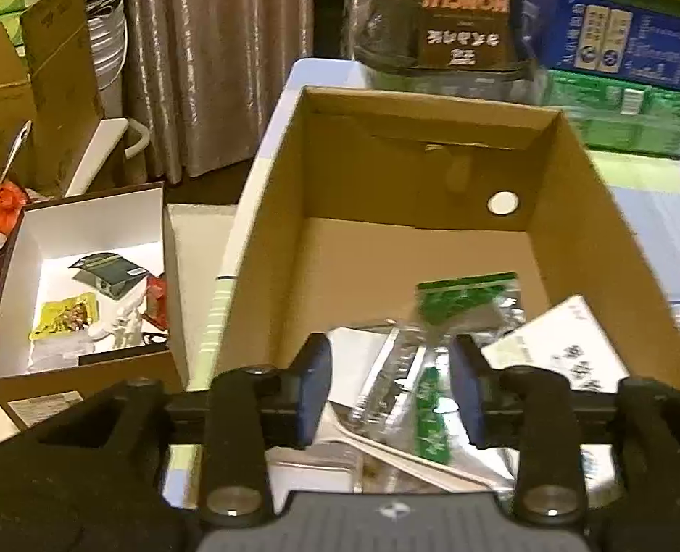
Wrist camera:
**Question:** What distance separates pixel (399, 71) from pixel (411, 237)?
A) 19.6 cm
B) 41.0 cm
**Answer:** A

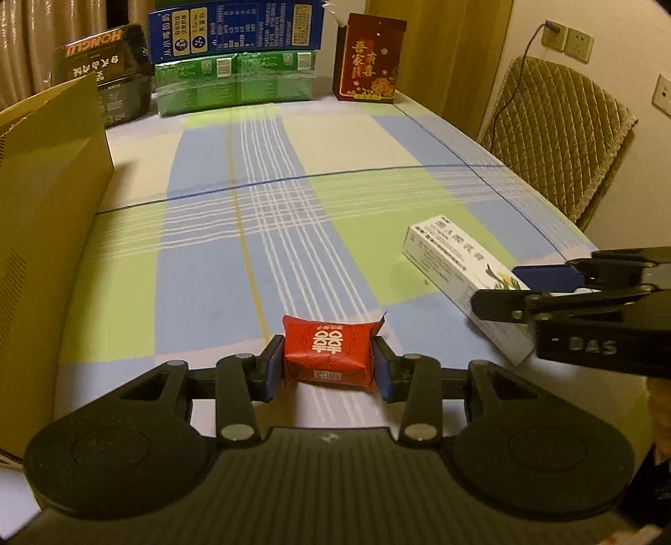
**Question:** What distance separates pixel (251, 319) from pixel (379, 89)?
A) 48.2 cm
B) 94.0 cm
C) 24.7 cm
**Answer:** A

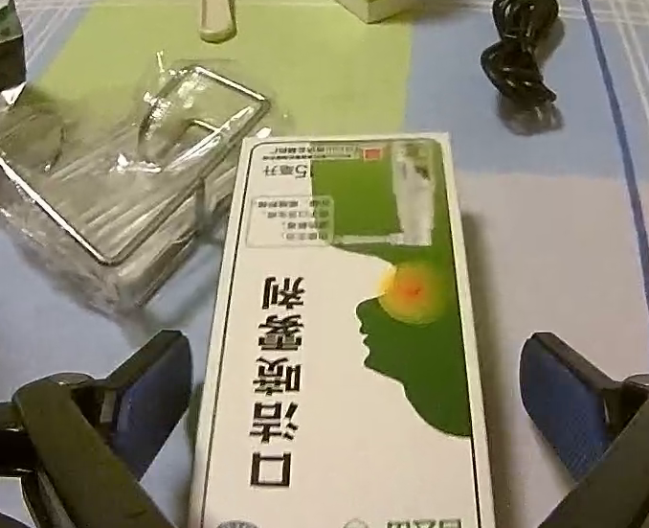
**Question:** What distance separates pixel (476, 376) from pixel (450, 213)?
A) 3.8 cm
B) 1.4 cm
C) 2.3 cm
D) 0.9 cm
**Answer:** A

